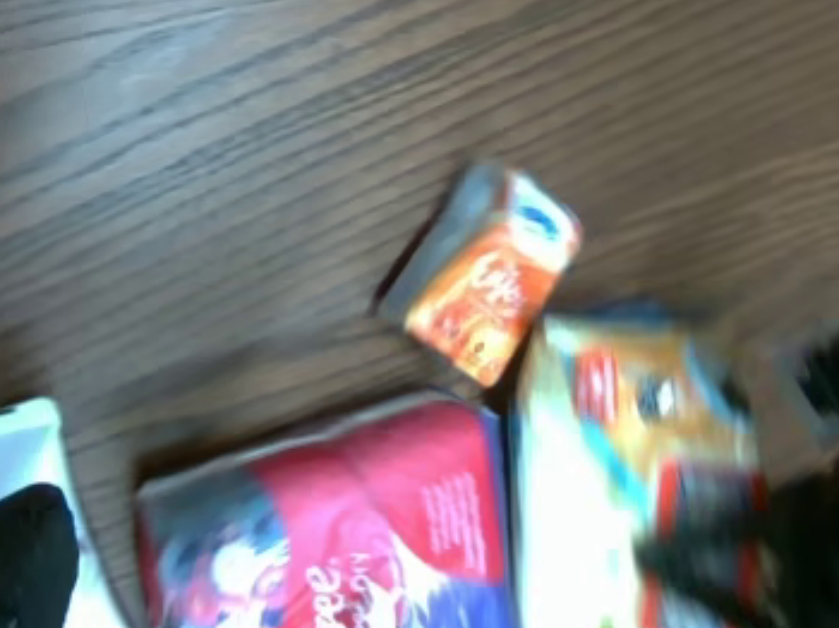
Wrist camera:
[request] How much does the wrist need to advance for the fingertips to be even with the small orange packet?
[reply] 7.3 inches.
